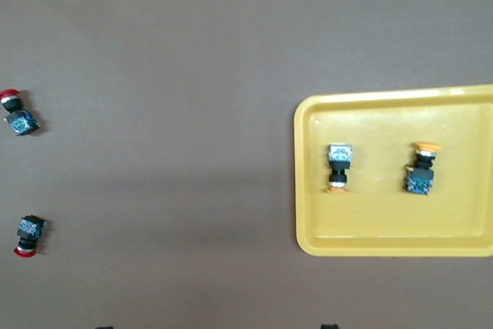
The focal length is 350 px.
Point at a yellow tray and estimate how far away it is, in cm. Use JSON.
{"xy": [462, 219], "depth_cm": 57.5}
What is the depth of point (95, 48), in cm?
60.8
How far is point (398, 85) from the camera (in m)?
0.545
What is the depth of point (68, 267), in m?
0.717
